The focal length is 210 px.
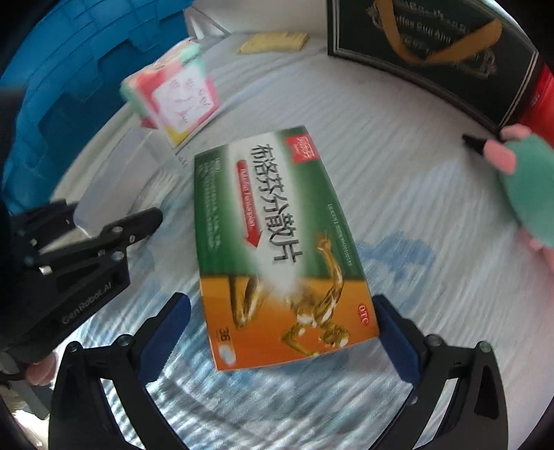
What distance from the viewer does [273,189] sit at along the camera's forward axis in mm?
120

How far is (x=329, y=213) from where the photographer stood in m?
0.111

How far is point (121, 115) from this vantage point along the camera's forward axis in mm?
223

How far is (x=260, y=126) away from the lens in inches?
6.71

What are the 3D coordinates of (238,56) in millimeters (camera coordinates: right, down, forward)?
(-61, -280, 246)

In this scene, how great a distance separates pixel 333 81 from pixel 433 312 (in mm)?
244

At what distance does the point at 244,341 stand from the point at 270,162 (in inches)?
4.04

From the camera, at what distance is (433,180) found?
13.2 centimetres

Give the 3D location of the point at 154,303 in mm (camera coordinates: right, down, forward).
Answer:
(-84, 48, 125)

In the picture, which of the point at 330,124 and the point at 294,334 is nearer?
the point at 294,334

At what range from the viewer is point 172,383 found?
4.04 inches

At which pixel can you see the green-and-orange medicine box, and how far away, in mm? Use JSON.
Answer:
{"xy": [277, 249], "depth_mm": 106}

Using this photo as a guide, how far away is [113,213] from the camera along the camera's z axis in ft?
0.423

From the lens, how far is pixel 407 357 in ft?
0.203

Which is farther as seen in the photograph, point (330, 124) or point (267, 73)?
point (267, 73)

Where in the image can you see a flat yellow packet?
[274,42]

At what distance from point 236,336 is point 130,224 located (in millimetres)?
93

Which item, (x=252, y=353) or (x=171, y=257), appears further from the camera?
(x=171, y=257)

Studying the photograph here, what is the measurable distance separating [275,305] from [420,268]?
9.4 cm
